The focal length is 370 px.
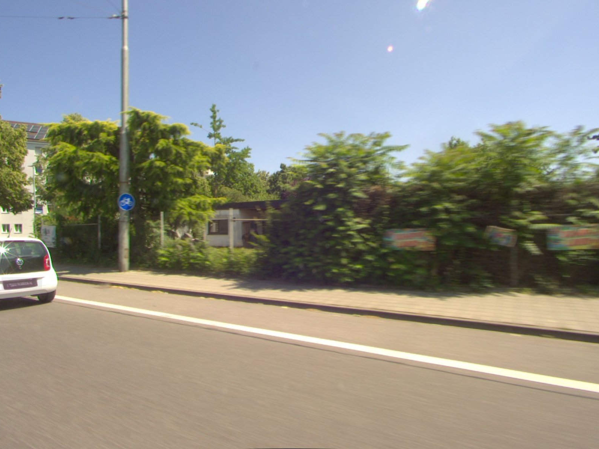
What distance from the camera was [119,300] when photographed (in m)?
8.55

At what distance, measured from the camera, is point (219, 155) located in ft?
58.6

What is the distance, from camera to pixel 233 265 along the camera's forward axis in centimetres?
1155

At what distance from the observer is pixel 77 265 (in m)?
15.2

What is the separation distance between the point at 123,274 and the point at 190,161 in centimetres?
497

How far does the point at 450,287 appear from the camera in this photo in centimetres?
891

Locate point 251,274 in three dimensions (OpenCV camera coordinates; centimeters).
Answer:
(-147, 145, 1114)

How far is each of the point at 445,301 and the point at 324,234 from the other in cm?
352

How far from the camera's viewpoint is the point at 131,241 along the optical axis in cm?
1500

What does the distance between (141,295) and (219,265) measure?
2.89 m

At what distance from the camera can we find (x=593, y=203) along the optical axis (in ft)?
28.9

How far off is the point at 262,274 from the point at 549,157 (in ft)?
26.9

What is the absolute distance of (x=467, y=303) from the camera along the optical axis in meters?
7.57

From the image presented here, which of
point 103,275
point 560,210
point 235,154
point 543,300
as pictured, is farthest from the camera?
point 235,154

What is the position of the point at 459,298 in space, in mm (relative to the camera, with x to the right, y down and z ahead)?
(3480, 1553, 8104)

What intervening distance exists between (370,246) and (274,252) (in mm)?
2736

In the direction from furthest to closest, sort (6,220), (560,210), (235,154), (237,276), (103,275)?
(6,220)
(235,154)
(103,275)
(237,276)
(560,210)

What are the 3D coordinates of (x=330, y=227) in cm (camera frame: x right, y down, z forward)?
(80, 7, 946)

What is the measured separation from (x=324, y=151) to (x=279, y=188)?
38789mm

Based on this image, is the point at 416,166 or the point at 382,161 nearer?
the point at 382,161

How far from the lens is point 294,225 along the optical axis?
10605 mm

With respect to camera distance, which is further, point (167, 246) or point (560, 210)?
point (167, 246)

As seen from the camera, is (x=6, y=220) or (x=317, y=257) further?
(x=6, y=220)
